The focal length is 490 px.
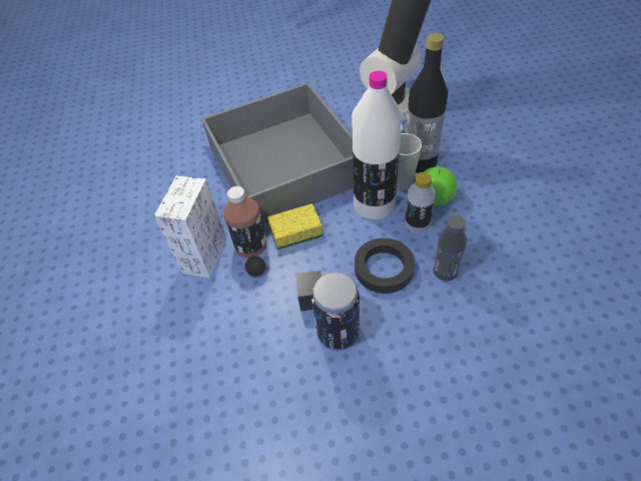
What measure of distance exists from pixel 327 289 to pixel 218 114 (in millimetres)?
579

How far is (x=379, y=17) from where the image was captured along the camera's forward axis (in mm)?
1539

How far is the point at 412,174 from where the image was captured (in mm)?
1039

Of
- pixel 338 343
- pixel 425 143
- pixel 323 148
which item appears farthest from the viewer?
pixel 323 148

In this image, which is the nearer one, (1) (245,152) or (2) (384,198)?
(2) (384,198)

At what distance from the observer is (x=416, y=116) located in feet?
3.258

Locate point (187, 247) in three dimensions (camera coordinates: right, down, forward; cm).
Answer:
(-24.0, 1.2, 89.1)

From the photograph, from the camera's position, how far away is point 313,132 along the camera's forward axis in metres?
1.210

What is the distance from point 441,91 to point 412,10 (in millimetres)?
186

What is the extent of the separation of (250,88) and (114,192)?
18.48 inches

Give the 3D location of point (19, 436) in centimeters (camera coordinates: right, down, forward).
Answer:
(-48.4, 31.5, 79.3)

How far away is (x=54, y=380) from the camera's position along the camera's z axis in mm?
850

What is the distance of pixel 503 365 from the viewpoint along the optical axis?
2.670ft

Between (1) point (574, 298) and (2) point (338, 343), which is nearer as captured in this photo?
(2) point (338, 343)

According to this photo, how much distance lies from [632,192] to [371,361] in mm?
669

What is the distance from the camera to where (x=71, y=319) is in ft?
3.034

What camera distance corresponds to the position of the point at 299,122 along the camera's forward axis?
123.7 centimetres

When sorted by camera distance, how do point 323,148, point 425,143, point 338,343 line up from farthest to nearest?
point 323,148 → point 425,143 → point 338,343

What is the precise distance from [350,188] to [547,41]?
2.605 ft

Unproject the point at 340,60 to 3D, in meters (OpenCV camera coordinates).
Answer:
(0.056, -0.512, 1.404)

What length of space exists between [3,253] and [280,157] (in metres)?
0.627

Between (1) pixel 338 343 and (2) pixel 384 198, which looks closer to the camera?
(1) pixel 338 343

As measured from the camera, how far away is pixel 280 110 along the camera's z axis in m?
1.213
